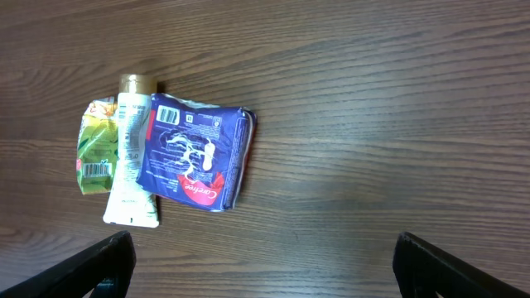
The distance separating the purple pack @ [199, 132] from the fingertips is 0.237 m.
Moving straight along its axis, the tool tip reaches the level of the tube @ [131, 206] after 0.233 m.
The straight-line distance between the gripper tips and the packet @ [98, 132] is 0.353 m.
The fingertips would draw level with the barcode @ [168, 115] after a forward move of 0.241 m.
